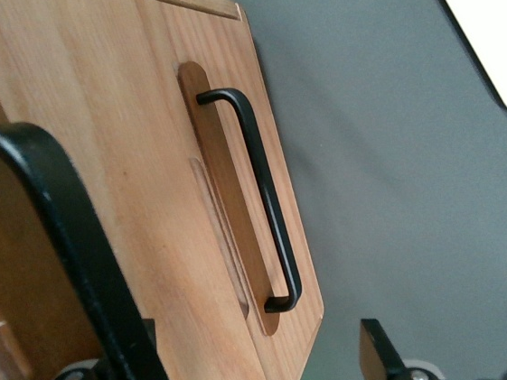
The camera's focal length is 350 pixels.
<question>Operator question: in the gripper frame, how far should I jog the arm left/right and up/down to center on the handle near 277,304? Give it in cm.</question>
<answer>Right: 1 centimetre, down: 4 centimetres</answer>
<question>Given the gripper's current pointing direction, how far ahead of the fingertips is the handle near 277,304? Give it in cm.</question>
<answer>Approx. 11 centimetres</answer>
